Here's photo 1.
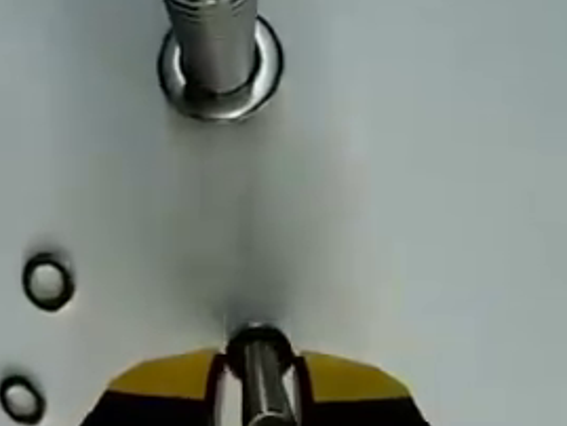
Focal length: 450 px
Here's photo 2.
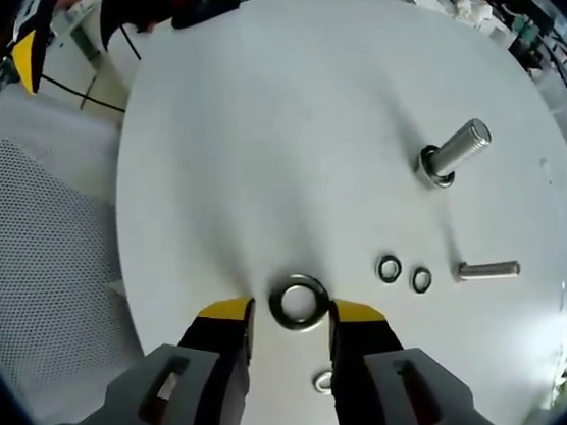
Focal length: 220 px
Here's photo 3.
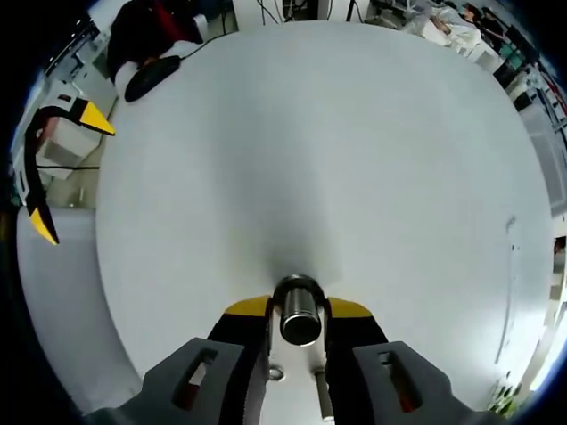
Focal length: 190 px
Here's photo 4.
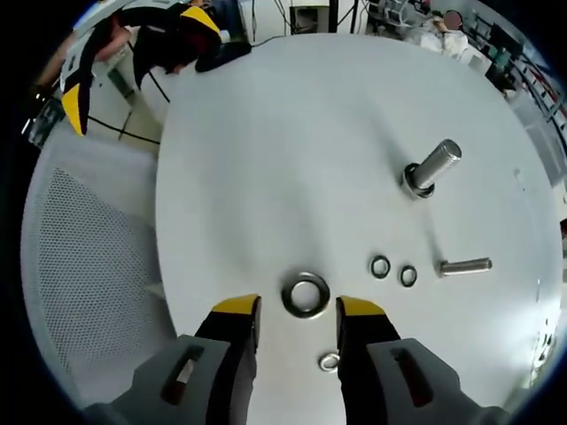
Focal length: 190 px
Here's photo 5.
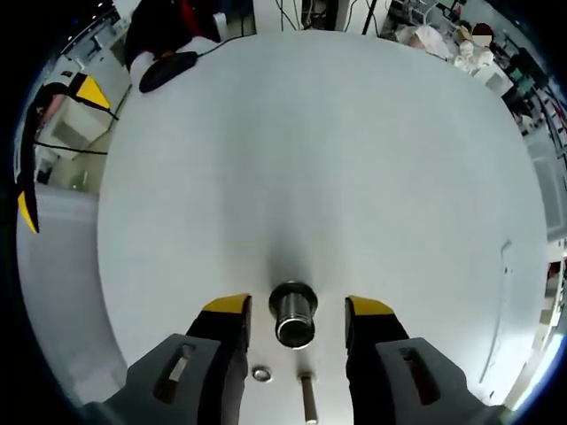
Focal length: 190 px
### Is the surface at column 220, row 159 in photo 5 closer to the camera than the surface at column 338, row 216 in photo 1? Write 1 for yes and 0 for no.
0

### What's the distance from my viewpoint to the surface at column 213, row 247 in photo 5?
about 149mm

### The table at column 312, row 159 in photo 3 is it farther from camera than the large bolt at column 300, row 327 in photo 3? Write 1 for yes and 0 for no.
1

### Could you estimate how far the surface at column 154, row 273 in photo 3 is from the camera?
about 148mm

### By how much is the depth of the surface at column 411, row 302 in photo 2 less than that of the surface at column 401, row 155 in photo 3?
33mm

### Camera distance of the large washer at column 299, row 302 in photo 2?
about 123mm

